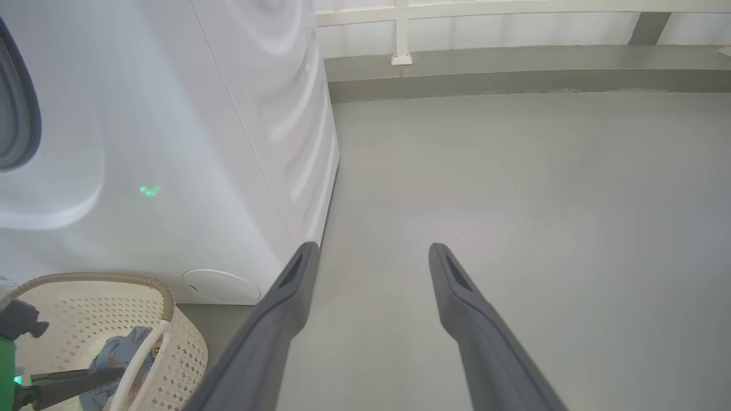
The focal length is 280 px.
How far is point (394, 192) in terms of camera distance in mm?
659

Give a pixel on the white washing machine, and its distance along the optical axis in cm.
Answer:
(199, 143), 23.0 cm

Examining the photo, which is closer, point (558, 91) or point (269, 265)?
point (269, 265)

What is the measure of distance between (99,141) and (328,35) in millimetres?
1067

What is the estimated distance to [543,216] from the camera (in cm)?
56.4

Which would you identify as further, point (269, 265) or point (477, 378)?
point (269, 265)

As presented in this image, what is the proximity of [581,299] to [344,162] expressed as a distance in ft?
1.93

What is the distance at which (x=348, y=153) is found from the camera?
30.83 inches

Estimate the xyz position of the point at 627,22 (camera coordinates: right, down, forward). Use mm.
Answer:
(958, -753, 965)

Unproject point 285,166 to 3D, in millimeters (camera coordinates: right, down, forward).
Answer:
(-108, -83, 377)

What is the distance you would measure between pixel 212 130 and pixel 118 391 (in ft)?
0.86

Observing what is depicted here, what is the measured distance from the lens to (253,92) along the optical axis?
29.4 cm

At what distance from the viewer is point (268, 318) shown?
74mm

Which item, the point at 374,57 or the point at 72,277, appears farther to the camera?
the point at 374,57

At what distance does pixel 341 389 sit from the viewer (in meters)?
0.39

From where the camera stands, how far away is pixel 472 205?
0.60 metres

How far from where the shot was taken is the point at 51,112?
0.770 feet

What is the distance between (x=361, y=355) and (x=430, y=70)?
0.93m
